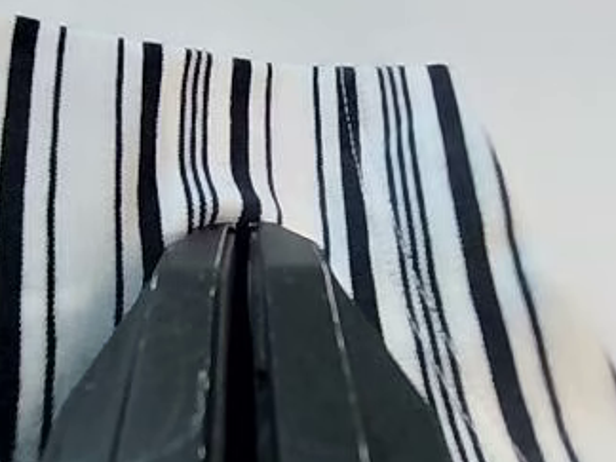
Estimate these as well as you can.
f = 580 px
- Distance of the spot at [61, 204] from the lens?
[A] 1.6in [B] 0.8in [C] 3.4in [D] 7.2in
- C
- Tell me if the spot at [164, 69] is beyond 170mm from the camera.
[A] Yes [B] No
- B
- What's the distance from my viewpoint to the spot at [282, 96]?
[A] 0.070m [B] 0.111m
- B
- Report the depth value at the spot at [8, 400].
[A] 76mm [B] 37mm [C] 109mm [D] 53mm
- A
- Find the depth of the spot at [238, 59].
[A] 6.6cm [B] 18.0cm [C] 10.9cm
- C
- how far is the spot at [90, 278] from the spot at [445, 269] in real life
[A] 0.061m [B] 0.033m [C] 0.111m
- A
